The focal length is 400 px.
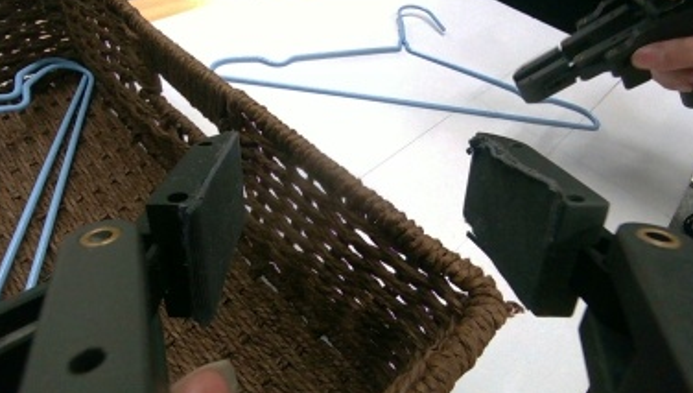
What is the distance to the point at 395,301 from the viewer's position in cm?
16.6

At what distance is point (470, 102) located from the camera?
41.7 centimetres

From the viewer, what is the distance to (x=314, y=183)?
0.574ft

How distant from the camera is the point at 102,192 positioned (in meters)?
0.269

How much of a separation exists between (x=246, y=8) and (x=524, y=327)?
0.440m

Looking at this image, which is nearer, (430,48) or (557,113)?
(557,113)

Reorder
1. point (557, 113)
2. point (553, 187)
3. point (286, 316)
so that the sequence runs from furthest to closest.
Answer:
1. point (557, 113)
2. point (286, 316)
3. point (553, 187)

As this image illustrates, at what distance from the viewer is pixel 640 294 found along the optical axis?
0.063 meters

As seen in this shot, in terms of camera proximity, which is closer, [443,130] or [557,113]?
[443,130]

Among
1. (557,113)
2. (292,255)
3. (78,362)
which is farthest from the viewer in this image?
(557,113)

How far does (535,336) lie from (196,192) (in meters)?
0.251

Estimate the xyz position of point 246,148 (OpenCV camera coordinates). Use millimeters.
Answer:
(-51, -24, 200)

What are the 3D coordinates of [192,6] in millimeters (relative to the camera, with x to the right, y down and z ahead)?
(-194, -239, 493)

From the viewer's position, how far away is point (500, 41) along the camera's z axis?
1.684 feet

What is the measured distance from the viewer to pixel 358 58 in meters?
0.438

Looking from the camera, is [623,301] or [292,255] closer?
[623,301]

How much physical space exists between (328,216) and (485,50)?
1.335 feet

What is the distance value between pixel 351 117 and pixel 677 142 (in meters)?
0.338

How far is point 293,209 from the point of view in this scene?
193mm

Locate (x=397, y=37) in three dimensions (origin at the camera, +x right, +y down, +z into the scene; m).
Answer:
(0.060, -0.190, 0.481)

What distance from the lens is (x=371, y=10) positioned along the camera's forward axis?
51.7 cm

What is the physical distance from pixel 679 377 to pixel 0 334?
9.8 centimetres

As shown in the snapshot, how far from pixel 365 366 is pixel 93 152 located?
24.7cm
